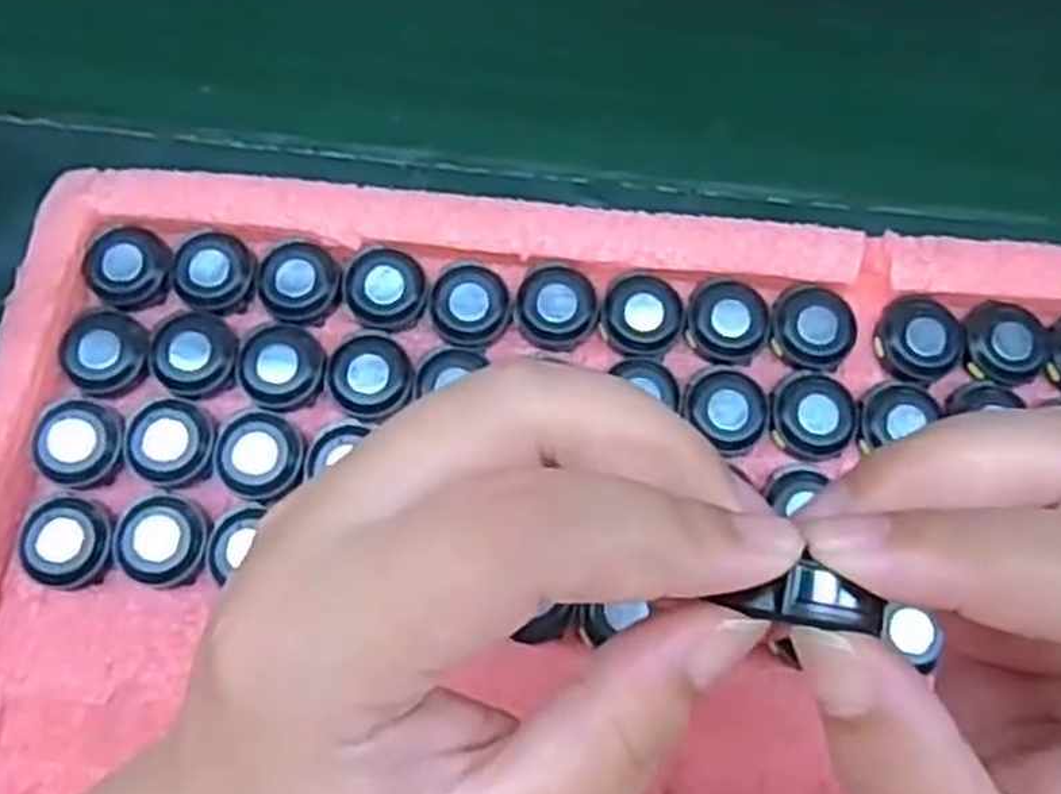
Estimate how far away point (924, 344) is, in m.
0.358
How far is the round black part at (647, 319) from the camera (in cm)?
36.4
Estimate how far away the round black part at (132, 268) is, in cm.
36.4
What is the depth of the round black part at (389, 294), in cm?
36.2
